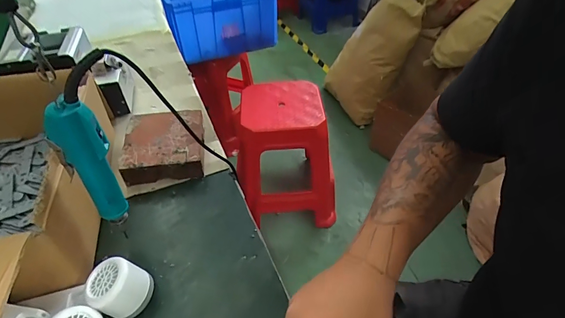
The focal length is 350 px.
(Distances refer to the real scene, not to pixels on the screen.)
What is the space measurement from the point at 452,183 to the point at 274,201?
3.160 feet

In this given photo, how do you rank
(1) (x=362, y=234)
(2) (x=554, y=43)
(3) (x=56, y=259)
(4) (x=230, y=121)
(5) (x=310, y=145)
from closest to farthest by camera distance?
(2) (x=554, y=43)
(1) (x=362, y=234)
(3) (x=56, y=259)
(5) (x=310, y=145)
(4) (x=230, y=121)

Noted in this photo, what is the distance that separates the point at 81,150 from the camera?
1.212 feet

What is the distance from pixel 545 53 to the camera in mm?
255

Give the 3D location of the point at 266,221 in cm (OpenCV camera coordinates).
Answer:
(-6.2, 23.7, 132.4)

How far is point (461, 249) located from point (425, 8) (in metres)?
1.025

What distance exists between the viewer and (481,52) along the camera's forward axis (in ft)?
1.072

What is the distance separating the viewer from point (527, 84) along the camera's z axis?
0.275 meters

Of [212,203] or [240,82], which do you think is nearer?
[212,203]

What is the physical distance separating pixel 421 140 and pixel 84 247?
0.436 metres

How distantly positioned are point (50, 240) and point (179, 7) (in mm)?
1066

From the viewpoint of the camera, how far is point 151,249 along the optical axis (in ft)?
1.596

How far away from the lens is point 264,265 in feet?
1.523

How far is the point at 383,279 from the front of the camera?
31.2 cm

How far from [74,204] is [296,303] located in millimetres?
295

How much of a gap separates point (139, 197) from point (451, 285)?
503 mm

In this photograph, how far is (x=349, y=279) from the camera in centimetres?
31.2

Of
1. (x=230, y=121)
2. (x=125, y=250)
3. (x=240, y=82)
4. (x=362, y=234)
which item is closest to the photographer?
(x=362, y=234)

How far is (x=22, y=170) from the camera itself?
0.564m

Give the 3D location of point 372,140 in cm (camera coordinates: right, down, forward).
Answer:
(43.3, -8.9, 167.4)

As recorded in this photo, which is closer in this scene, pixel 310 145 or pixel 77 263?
pixel 77 263

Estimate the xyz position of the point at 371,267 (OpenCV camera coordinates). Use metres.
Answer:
(0.081, 0.099, 0.316)

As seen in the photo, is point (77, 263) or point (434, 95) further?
point (434, 95)
